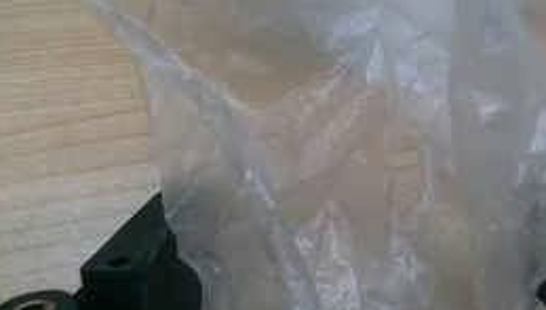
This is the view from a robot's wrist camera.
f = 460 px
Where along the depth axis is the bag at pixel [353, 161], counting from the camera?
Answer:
The bag at pixel [353, 161] is at a depth of 10.7 cm.
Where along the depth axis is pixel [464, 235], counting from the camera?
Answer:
The distance from the camera to pixel [464, 235] is 9.3 cm.
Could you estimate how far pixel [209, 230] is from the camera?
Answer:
The estimated depth of pixel [209, 230] from the camera is 9.1 cm.
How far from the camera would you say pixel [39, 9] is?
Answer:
From the lens, pixel [39, 9] is about 16.4 cm away.
